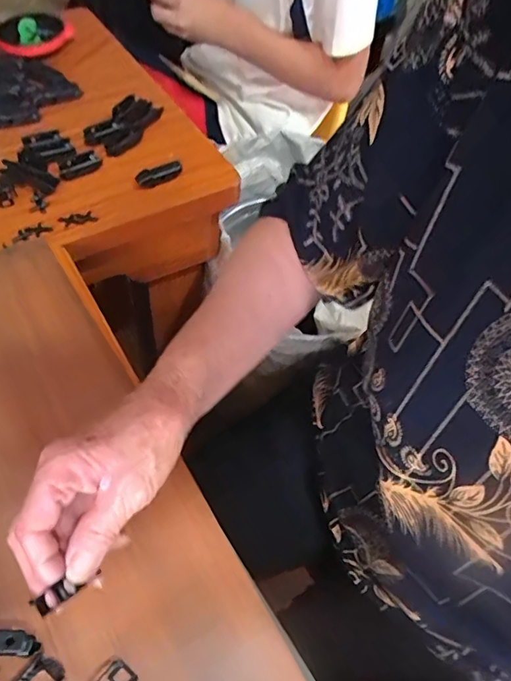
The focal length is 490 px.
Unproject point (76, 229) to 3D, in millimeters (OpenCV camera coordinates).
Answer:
(-188, -112, 520)

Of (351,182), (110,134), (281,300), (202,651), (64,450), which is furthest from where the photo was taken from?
(110,134)

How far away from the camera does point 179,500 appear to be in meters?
0.335

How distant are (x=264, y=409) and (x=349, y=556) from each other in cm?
17.3

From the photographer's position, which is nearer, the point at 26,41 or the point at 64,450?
the point at 64,450

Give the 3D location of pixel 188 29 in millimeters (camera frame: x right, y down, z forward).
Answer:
(-113, -480, 866)

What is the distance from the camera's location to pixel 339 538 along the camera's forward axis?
41.9 cm

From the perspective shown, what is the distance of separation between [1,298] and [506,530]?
0.447 metres

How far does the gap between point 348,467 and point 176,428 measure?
189 millimetres

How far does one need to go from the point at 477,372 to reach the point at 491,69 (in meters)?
0.135

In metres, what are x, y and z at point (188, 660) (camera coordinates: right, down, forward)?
(-0.041, 0.200, 0.279)

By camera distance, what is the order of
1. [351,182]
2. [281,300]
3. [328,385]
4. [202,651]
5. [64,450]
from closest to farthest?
[64,450]
[202,651]
[351,182]
[281,300]
[328,385]

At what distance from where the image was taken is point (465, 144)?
263 mm

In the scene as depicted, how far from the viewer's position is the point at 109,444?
255 millimetres

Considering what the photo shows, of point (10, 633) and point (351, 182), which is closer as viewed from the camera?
point (10, 633)

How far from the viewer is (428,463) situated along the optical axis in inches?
11.88

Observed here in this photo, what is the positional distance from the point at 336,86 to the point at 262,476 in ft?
2.333

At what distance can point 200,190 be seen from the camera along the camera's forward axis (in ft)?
1.894

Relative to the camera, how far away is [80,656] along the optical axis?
269mm

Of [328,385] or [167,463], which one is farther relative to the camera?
[328,385]

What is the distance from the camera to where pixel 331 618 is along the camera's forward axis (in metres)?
0.467

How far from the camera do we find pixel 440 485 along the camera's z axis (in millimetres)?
298

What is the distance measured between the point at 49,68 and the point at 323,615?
76.7cm
